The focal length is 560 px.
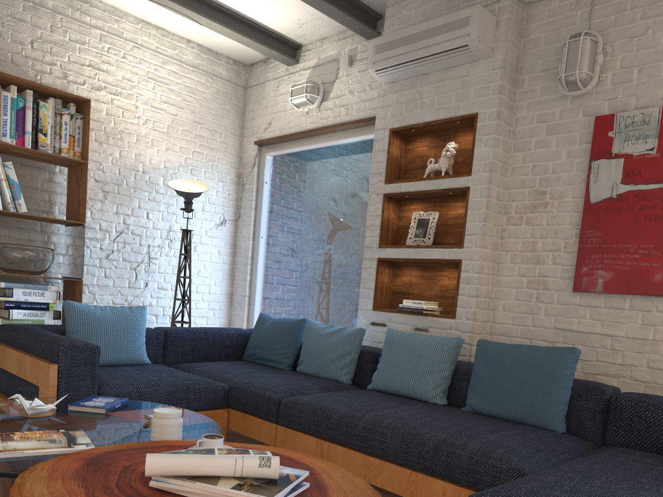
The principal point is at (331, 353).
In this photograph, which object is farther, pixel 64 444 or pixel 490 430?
pixel 490 430

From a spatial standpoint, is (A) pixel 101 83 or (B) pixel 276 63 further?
(B) pixel 276 63

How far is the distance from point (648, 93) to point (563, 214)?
70 centimetres

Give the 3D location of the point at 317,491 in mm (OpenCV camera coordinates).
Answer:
(-37, 368, 1507)

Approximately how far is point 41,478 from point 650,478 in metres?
1.95

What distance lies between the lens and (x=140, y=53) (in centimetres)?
454

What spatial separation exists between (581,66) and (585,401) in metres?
1.78

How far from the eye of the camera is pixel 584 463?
7.07 ft

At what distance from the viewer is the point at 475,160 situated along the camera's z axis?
11.2ft

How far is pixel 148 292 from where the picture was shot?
487cm

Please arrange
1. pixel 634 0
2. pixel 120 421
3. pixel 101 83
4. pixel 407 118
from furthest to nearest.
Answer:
1. pixel 101 83
2. pixel 407 118
3. pixel 634 0
4. pixel 120 421

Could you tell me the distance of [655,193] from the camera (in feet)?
9.41

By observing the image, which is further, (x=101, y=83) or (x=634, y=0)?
(x=101, y=83)

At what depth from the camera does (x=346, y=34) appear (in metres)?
4.38

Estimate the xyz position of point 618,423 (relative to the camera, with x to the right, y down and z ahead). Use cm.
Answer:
(133, 32, 261)

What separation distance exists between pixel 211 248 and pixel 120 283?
3.07 ft

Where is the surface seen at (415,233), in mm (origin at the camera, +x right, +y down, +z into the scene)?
(572, -811, 3822)

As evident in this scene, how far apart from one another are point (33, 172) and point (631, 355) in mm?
4139

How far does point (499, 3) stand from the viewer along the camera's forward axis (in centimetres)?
330

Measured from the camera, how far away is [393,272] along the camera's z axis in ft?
13.4

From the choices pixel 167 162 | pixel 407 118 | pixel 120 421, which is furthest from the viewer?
pixel 167 162

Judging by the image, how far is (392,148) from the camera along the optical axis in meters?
3.90

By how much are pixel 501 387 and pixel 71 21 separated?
4.03 m
